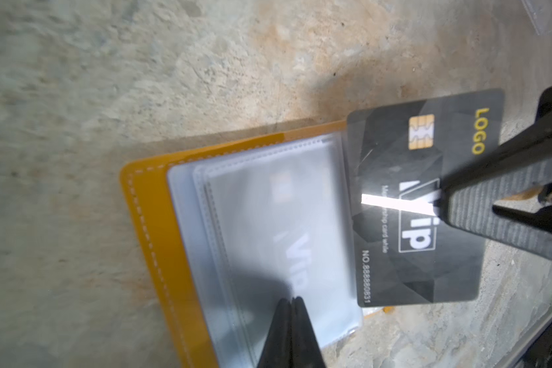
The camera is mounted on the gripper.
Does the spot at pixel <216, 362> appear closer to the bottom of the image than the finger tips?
yes
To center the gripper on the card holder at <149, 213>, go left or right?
left
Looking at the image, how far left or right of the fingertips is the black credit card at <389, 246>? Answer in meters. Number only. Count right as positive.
0.044
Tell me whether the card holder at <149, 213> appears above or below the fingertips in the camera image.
above
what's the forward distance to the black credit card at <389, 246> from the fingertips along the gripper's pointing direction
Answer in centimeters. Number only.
1.5
